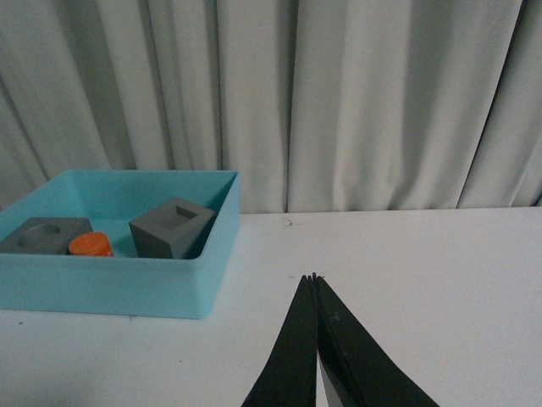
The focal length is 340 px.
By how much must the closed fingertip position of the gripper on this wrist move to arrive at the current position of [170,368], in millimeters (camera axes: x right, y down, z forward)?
(-121, 158, 275)

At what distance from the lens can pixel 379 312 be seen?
0.439m

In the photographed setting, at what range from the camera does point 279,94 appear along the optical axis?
53.3cm

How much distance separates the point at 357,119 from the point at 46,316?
54.0 cm

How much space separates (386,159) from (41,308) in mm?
574

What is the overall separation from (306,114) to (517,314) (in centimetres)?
39.9

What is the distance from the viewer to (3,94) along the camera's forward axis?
20.98 inches

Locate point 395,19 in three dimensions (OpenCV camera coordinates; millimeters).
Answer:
(173, -265, 470)

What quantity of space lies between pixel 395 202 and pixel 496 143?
0.191 m

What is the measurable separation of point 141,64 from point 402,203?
1.677 feet

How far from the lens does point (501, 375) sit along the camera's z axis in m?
0.360

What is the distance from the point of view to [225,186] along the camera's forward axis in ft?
1.923

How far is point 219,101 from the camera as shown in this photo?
1.771 feet

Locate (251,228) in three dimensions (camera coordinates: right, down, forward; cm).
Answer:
(-3.6, 3.8, 60.9)

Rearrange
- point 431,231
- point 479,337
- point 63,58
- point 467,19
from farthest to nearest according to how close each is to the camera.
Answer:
point 431,231
point 63,58
point 467,19
point 479,337

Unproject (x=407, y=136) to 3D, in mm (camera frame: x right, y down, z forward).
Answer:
(231, -120, 572)

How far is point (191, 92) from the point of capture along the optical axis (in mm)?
510

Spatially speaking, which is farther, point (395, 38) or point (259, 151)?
point (259, 151)

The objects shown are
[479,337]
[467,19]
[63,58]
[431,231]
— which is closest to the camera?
[479,337]

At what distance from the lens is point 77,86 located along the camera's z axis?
530 mm

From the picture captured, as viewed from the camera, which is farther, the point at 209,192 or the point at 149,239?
the point at 209,192

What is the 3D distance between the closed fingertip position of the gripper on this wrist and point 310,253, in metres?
0.451

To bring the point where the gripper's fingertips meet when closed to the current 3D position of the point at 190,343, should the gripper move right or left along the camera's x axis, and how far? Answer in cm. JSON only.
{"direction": "left", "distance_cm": 10.5}

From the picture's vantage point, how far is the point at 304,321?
7.7 cm

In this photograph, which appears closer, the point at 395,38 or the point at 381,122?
the point at 395,38

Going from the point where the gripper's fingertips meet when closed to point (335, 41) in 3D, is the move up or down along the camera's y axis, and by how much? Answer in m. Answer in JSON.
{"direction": "up", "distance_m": 0.258}

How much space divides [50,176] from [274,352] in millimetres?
681
